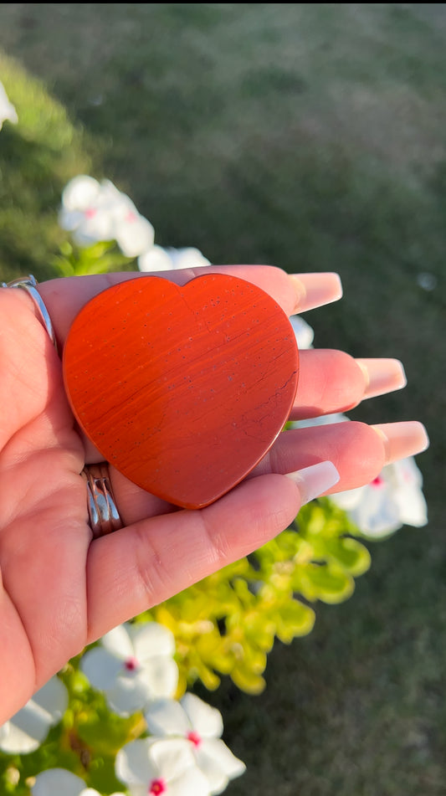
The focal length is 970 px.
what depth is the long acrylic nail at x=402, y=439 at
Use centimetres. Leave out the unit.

23.9

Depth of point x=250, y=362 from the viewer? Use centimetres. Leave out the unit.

22.7

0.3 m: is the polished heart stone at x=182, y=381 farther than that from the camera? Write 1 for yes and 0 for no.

0

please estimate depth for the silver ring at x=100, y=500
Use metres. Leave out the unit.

0.222

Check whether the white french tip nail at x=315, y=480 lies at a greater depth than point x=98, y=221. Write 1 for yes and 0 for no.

0

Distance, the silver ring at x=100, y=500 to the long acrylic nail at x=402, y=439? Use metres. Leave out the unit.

0.076

